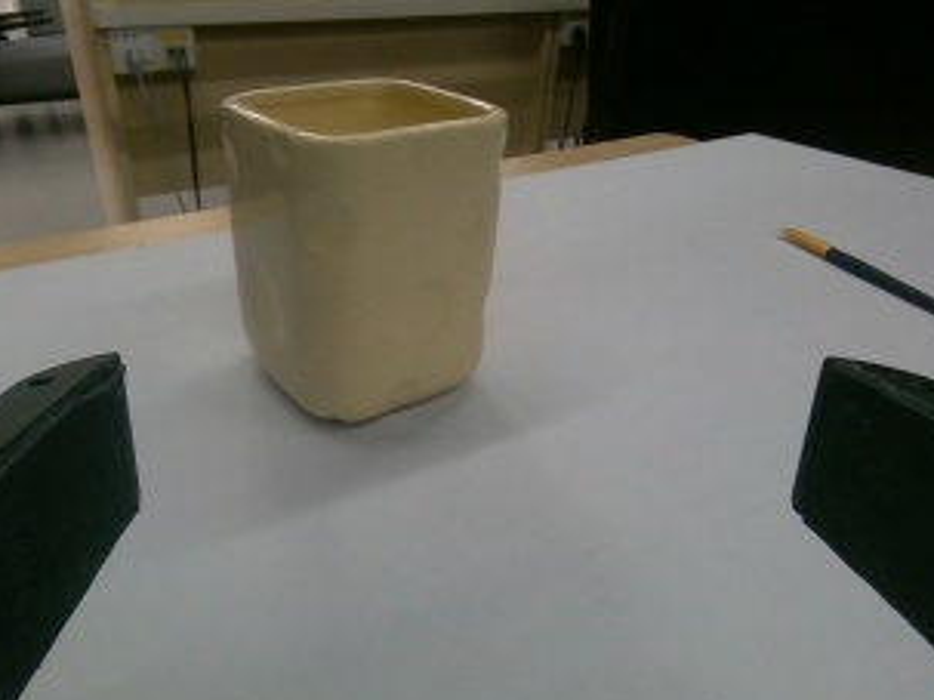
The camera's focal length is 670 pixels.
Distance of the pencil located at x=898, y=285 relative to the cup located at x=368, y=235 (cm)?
Best guess: 31.9 centimetres.
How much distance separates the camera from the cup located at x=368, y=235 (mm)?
212 millimetres from the camera.
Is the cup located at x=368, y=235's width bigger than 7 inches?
No.
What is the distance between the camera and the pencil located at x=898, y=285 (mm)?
Looks like 359 millimetres.
